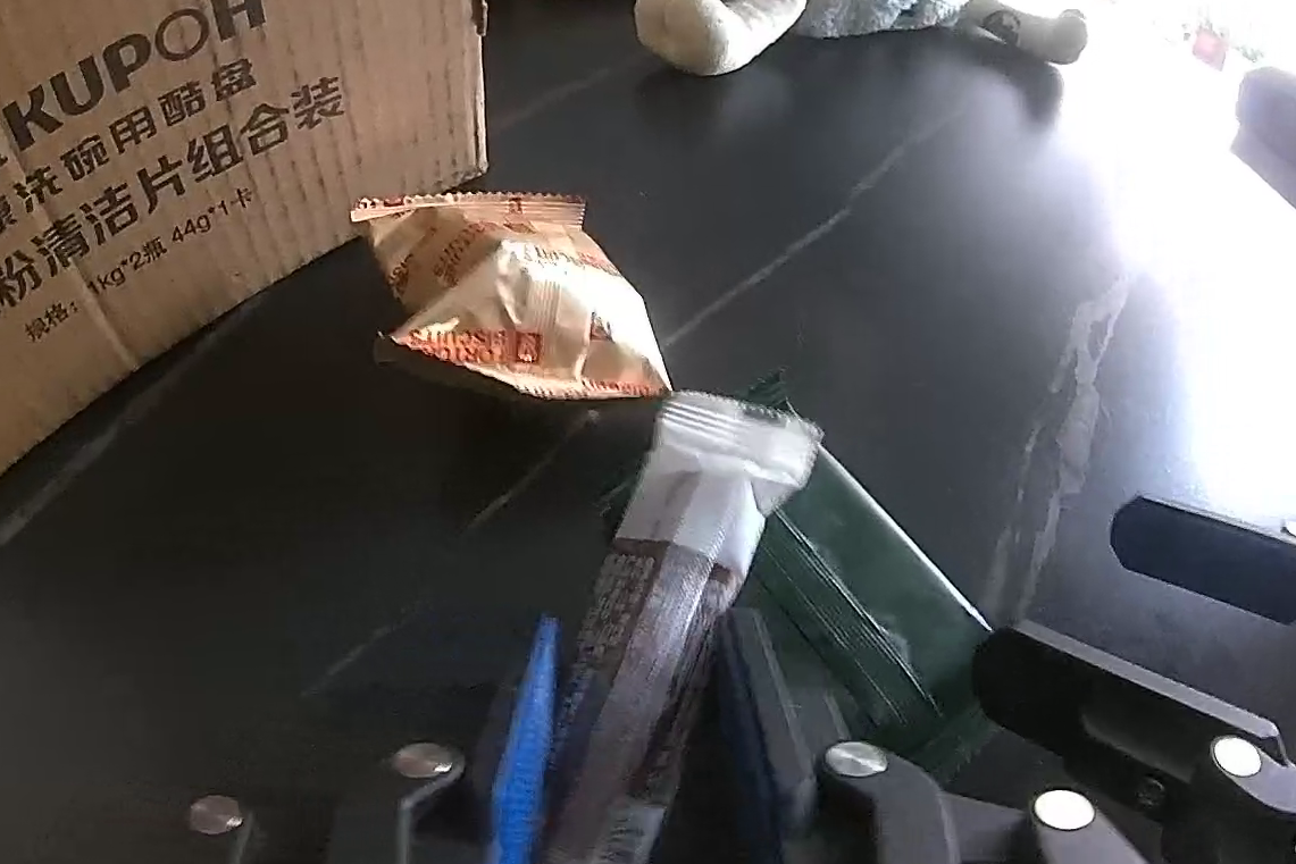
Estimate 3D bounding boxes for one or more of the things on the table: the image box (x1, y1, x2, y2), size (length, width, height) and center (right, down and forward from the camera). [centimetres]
1. orange snack packet: [352, 193, 669, 400]; [6.7, 5.8, 4.1]; [-3.4, -3.3, 15.9] cm

